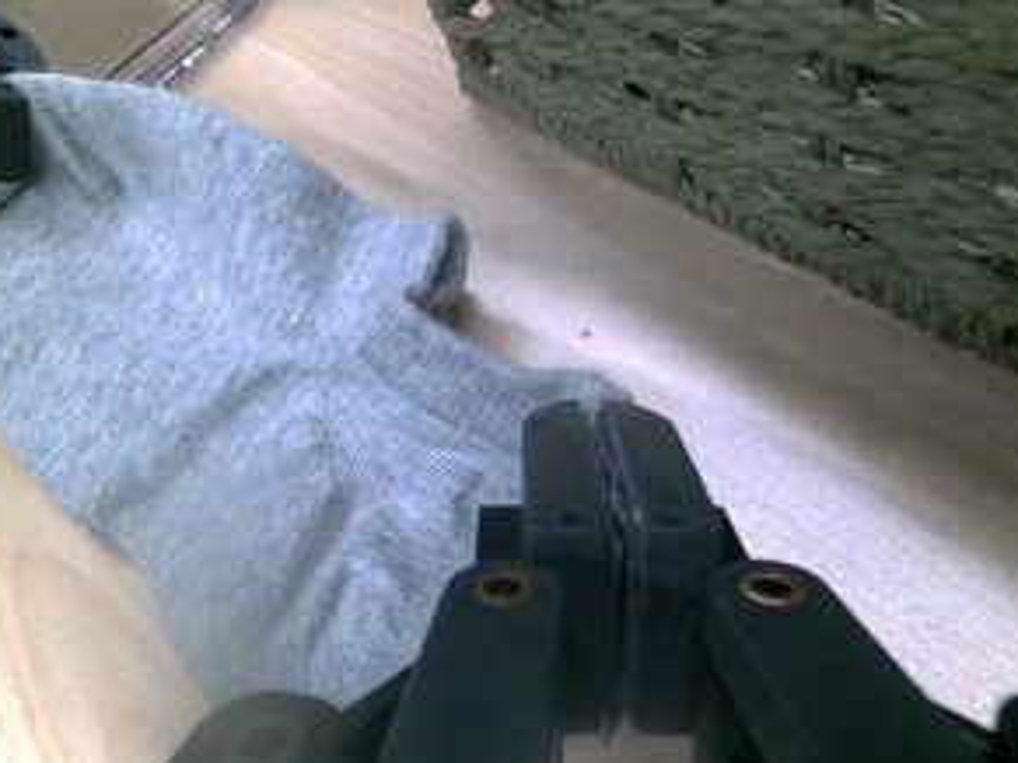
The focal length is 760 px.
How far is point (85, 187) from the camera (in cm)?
14.8
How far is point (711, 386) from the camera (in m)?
0.121
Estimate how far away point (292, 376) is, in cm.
11.8
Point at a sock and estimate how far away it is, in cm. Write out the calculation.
Position in the image: (204, 351)
Opposite edges: (67, 508), (380, 207)
Size in pixels = sqrt((380 - 67)^2 + (508 - 207)^2) = 434 px
Physical size ≈ 7.3 cm
Depth = focal length * physical size / size in pixels = 760 * 7.3 / 434 = 12.8 cm
